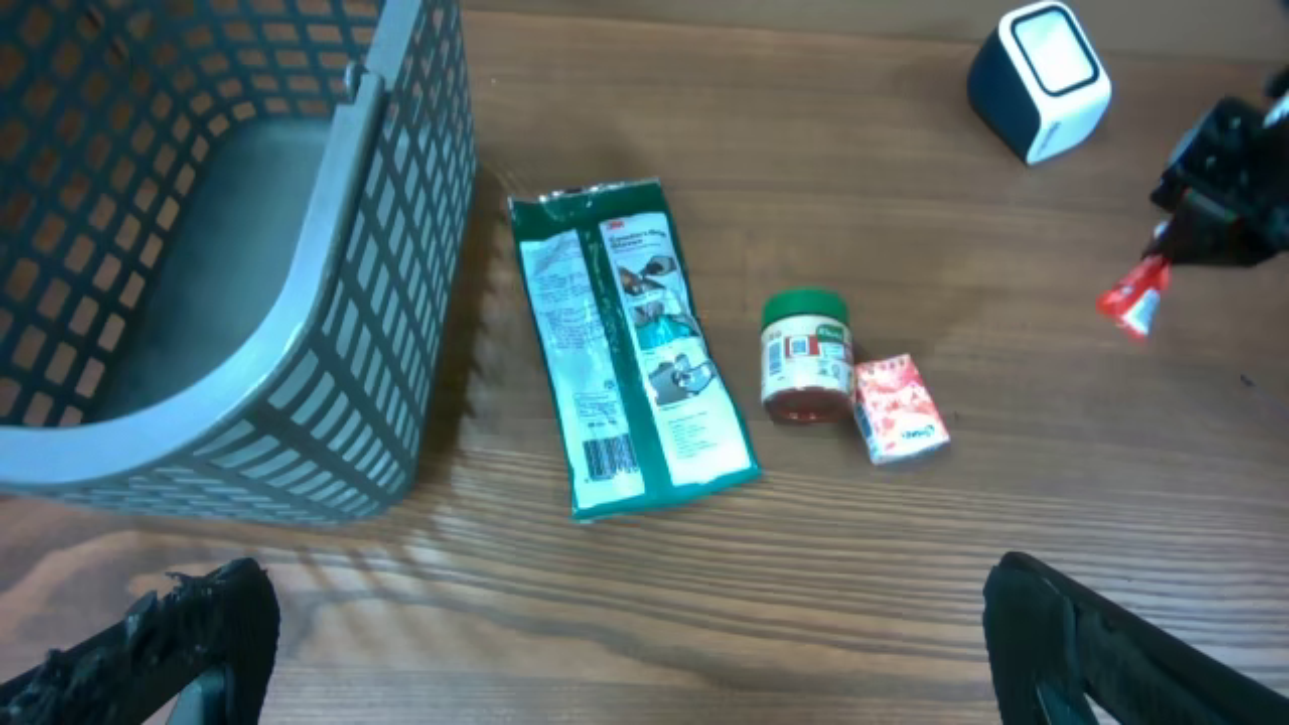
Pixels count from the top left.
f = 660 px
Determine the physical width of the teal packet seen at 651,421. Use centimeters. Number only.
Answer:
12.3
